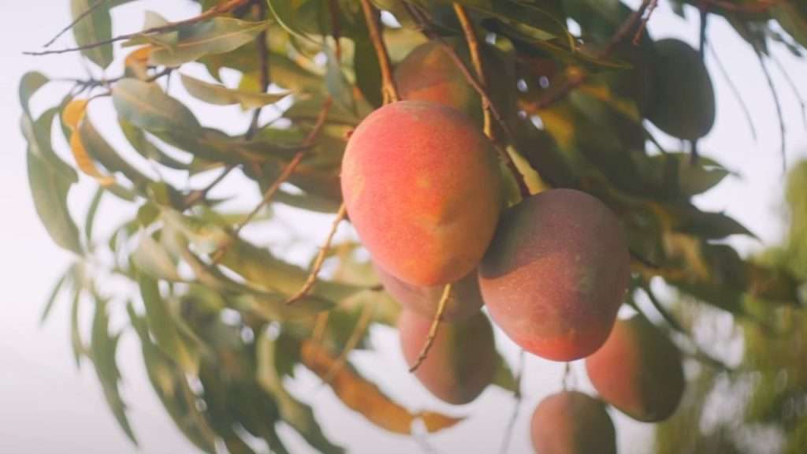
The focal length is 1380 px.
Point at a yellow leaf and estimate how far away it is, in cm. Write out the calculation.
Pixel: (369, 396)
Opposite edges: (301, 355), (435, 431)
Span in the image = √((435 - 301)² + (431 - 355)²) = 154 px
Real span ≈ 10.9 cm
Distance from the camera = focal length × real span / span in the image = 1380 × 10.9 / 154 = 97.7 cm
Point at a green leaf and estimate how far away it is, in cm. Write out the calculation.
Pixel: (107, 365)
Opposite edges: (96, 295), (135, 444)
Span in the image = √((135 - 96)² + (444 - 295)²) = 154 px
Real span ≈ 11.2 cm
Distance from the camera = focal length × real span / span in the image = 1380 × 11.2 / 154 = 100.4 cm
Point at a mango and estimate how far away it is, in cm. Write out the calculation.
Pixel: (422, 191)
Opposite edges: (398, 102), (444, 284)
Span in the image = √((444 - 398)² + (284 - 102)²) = 188 px
Real span ≈ 10.0 cm
Distance from the camera = focal length × real span / span in the image = 1380 × 10.0 / 188 = 73.4 cm
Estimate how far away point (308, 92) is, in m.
0.922
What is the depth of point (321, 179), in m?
0.902
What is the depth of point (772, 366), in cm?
98.3
